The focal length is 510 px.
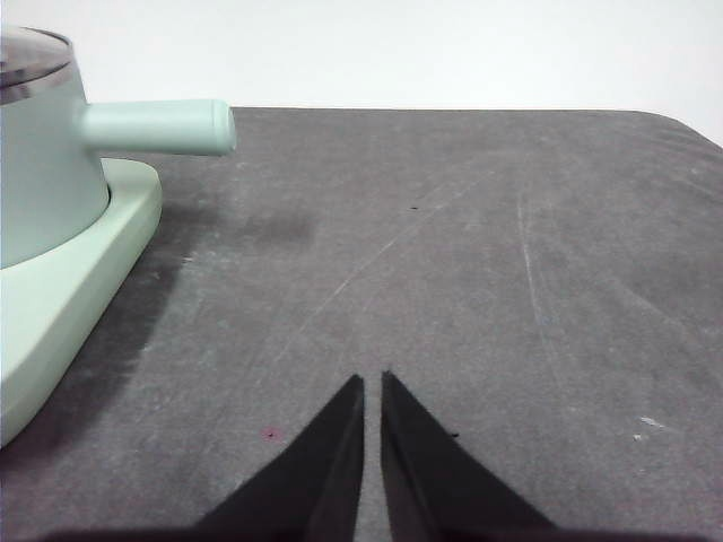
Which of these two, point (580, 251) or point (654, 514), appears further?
point (580, 251)

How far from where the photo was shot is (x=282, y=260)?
37.6 cm

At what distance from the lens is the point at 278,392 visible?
27.0cm

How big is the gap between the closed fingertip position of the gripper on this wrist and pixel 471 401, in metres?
0.160

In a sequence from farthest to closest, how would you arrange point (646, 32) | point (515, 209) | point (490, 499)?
point (646, 32) > point (515, 209) > point (490, 499)

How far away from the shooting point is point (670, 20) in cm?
64.0

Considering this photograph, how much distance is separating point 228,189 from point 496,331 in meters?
0.286

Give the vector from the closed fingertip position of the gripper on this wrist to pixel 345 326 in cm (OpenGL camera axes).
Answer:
(-1.7, -0.6, -19.3)

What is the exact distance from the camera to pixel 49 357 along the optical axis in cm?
22.8

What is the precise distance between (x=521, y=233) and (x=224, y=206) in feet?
0.834

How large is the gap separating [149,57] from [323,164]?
12.20 inches

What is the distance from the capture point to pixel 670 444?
0.822 ft

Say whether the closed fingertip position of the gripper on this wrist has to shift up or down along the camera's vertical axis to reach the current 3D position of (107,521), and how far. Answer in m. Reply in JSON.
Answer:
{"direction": "down", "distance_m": 0.074}

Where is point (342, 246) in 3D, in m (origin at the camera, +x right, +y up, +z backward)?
(-0.022, 0.018, -0.395)

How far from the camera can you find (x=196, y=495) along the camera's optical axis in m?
0.221

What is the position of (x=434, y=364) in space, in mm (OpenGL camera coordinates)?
(36, -54, -291)

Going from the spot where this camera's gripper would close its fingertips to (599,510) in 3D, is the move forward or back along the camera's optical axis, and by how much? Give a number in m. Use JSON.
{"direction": "forward", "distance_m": 0.098}

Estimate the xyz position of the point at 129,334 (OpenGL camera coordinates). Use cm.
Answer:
(-14.3, -3.9, -30.4)

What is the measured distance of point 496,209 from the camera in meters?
0.455

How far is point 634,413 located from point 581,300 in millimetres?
96

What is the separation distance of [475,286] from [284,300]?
0.132 meters

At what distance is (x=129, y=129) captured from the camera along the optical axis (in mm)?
283

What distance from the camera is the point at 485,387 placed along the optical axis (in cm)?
27.7

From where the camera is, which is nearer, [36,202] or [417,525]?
[417,525]

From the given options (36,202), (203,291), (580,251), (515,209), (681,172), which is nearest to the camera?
(36,202)

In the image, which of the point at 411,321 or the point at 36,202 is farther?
the point at 411,321

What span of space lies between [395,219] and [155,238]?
7.60 inches
